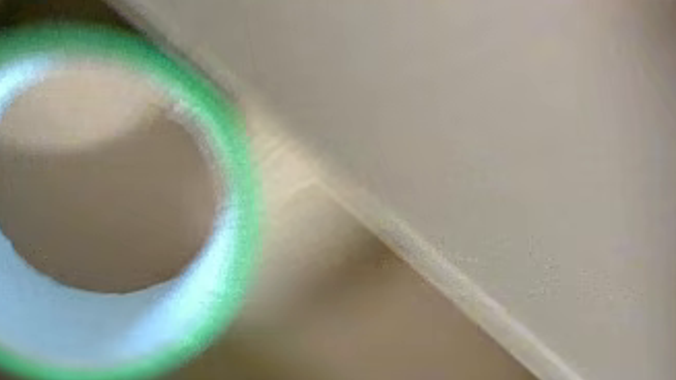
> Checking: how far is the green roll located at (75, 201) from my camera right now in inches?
7.7 inches.
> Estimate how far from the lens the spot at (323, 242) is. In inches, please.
8.4 inches.
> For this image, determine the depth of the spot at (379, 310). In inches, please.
8.7 inches.
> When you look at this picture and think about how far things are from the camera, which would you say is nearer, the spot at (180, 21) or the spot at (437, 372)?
The spot at (180, 21).
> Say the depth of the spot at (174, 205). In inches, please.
7.9 inches.
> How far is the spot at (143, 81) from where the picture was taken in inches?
7.5 inches.
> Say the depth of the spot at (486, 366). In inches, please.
9.2 inches.
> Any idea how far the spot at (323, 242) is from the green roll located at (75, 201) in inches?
3.1 inches.
